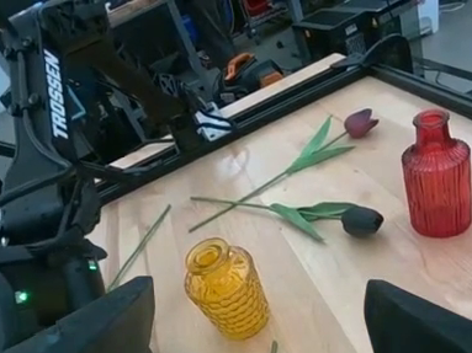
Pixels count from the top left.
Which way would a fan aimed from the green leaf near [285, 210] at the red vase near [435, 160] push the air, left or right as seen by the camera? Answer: right
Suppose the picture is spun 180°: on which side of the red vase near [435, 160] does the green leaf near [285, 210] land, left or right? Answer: right
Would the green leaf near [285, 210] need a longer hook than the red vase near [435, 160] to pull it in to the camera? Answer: yes
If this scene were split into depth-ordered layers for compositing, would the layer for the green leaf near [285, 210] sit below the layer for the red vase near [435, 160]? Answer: yes
